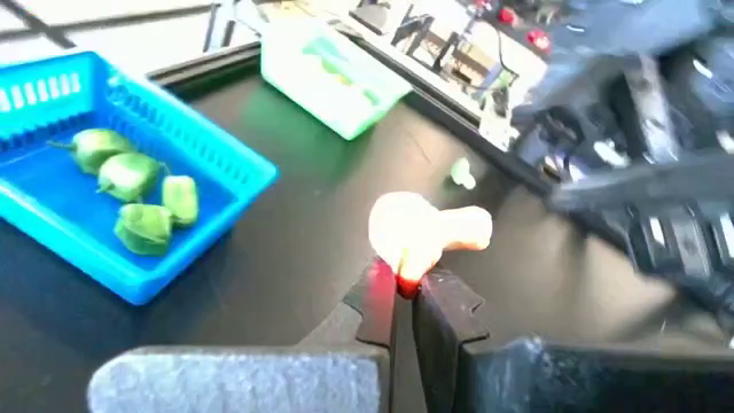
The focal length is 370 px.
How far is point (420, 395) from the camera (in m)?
0.250
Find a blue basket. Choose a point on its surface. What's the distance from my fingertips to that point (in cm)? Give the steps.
Where the fingertips would meet: pixel (403, 274), depth ~ 11.0 cm
Blue basket: pixel (67, 93), depth ~ 24.1 cm
Forward = object depth - fingertip depth = 24.1 - 11.0 = 13.1 cm
Right of the fingertips ~ -20.8 cm
Down from the fingertips ~ -9.5 cm
Distance = sqrt(forward**2 + right**2 + down**2) = sqrt(13.1**2 + (-20.8)**2 + (-9.5)**2) = 26.4 cm
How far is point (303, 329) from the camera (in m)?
0.243
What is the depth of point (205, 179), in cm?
26.4
